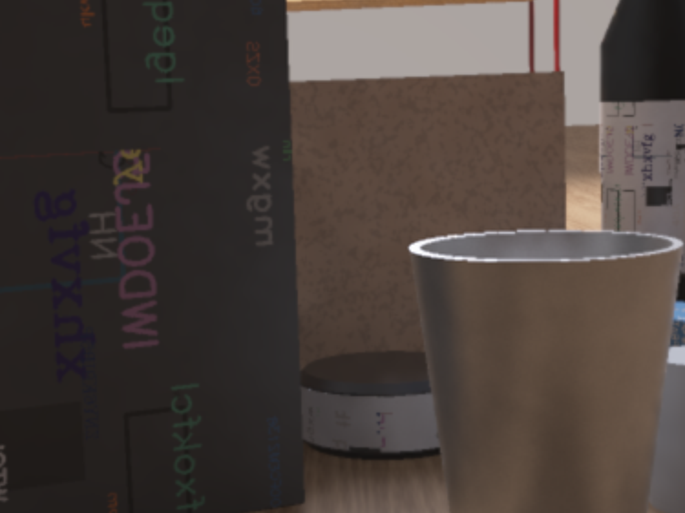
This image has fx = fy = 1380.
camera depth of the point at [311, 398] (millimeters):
629
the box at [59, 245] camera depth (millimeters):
502
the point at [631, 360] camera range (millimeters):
448
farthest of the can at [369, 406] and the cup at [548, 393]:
can
